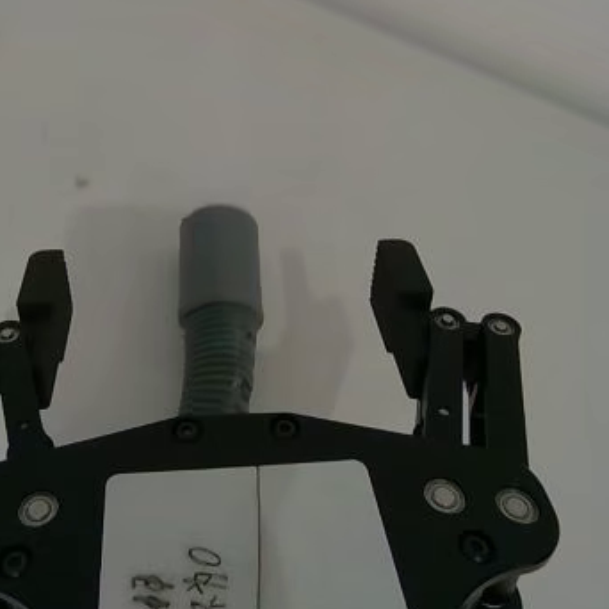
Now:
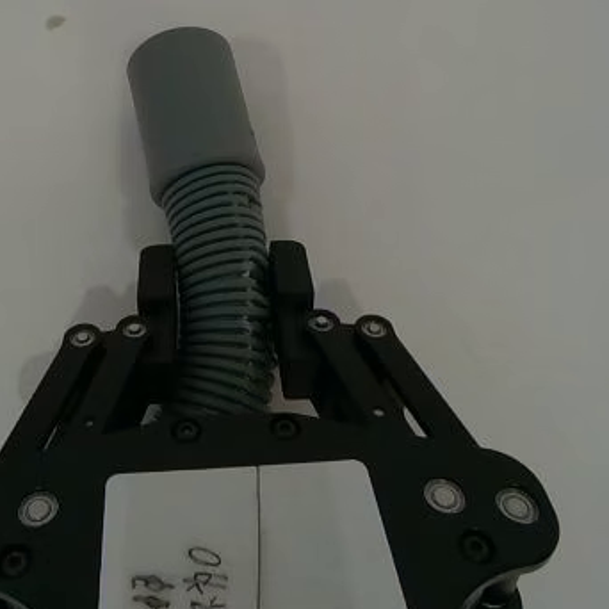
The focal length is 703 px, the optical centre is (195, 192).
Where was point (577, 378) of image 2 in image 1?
hidden
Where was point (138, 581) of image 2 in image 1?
on the gripper
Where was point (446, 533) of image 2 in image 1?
on the gripper
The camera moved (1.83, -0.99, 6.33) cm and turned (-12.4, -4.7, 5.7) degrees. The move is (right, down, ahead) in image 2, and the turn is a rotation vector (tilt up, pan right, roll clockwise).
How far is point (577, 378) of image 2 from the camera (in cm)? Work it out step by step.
Same point in image 1: hidden, so can't triangulate
Estimated depth: about 17.2 cm
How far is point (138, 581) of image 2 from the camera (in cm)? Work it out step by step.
Same point in image 1: it moves with the camera, so can't triangulate
Estimated depth: about 9.2 cm
